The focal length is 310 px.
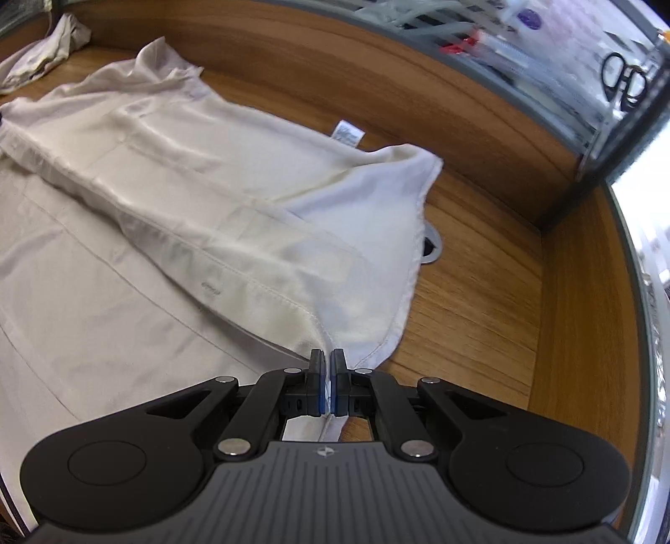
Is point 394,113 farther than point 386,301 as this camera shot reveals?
Yes

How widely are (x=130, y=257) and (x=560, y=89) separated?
0.48 m

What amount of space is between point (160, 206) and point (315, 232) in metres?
0.15

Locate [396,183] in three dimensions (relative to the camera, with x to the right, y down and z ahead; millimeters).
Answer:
(73, -96, 299)

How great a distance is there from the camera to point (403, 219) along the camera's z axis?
30.2 centimetres

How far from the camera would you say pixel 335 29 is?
0.963 ft

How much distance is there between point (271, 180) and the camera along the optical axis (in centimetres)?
31.2

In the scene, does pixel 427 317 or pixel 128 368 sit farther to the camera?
pixel 427 317

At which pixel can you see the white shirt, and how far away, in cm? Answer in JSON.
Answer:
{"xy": [251, 218], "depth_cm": 27.5}

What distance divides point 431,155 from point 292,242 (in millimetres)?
171

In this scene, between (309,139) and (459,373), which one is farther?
(309,139)

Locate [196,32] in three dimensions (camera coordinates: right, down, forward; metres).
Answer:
(-0.206, -0.397, 0.356)

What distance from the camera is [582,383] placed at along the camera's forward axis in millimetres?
179

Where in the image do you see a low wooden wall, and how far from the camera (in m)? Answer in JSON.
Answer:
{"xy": [582, 317], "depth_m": 0.216}

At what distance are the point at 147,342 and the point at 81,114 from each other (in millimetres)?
382

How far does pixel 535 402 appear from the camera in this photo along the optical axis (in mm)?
222

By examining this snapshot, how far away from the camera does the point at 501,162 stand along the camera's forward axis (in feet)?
1.06

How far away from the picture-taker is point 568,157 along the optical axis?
0.870 ft

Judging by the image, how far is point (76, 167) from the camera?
0.892 feet
